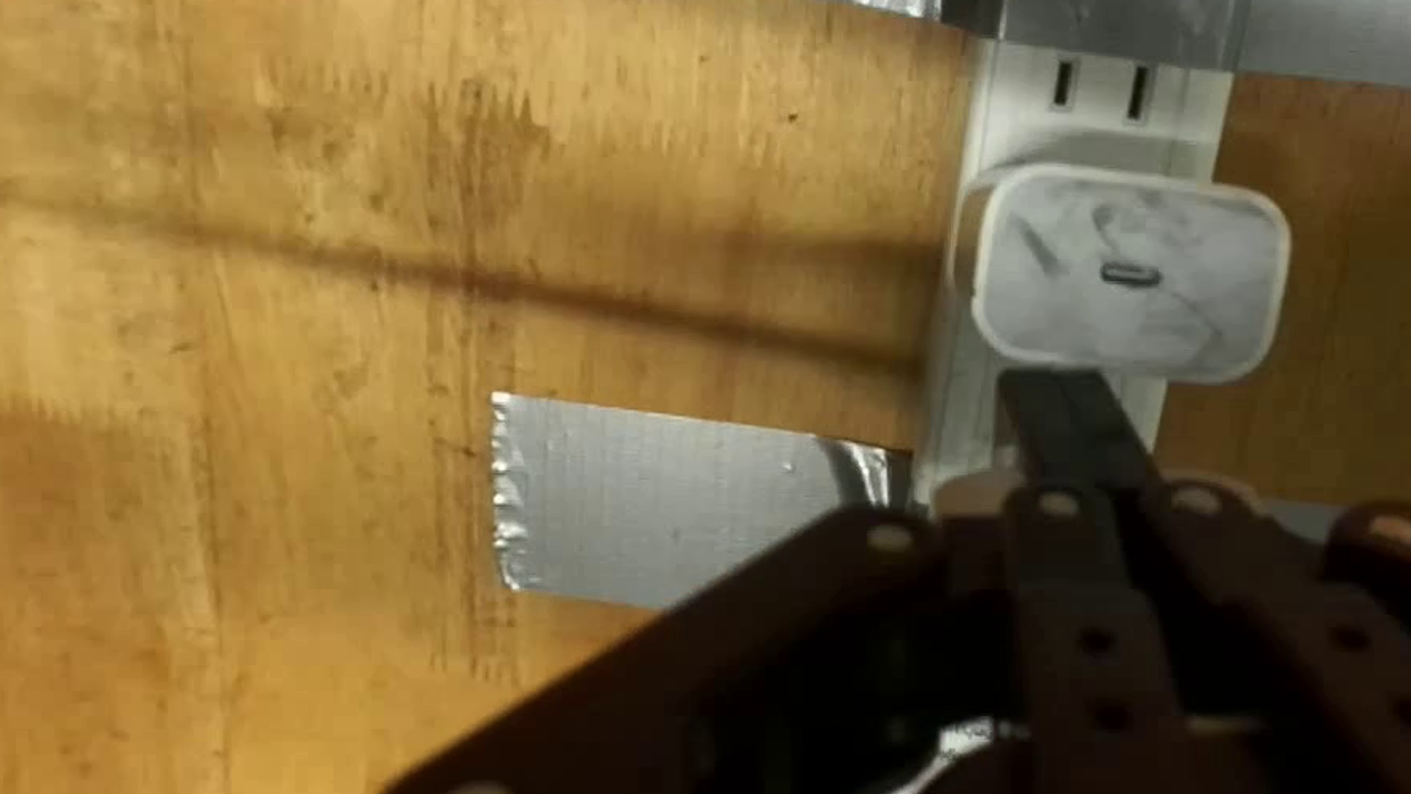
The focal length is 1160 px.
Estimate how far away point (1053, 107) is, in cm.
19.9
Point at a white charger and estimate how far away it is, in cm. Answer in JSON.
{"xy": [1200, 318], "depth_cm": 16.2}
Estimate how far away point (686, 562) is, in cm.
26.1
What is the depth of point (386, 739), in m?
0.28
